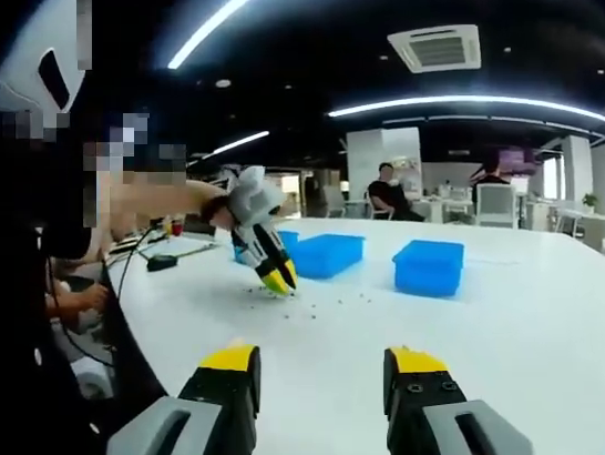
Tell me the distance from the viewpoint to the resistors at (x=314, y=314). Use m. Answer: About 0.310 metres.
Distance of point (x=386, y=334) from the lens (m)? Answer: About 0.243 metres.
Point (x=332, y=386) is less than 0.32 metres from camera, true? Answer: Yep.
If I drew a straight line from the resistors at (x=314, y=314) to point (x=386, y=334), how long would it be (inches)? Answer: About 4.2 inches.
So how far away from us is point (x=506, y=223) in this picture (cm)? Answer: About 170.7 centimetres.
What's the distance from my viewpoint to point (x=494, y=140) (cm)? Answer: About 341.4 centimetres.
